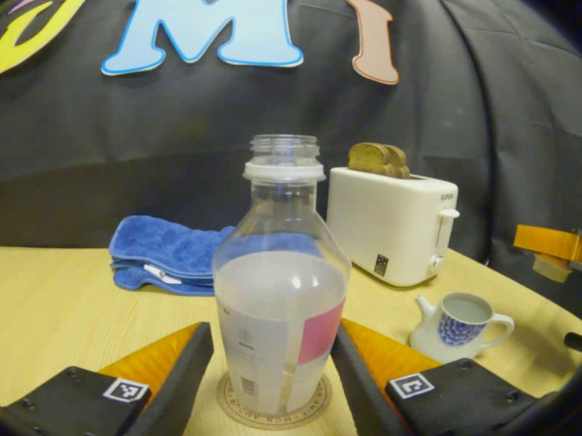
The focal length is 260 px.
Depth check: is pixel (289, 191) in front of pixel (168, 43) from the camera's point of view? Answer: Yes
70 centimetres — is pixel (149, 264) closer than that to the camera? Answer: Yes
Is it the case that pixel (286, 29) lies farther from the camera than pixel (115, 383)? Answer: Yes
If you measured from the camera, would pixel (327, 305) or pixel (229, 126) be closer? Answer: Pixel (327, 305)
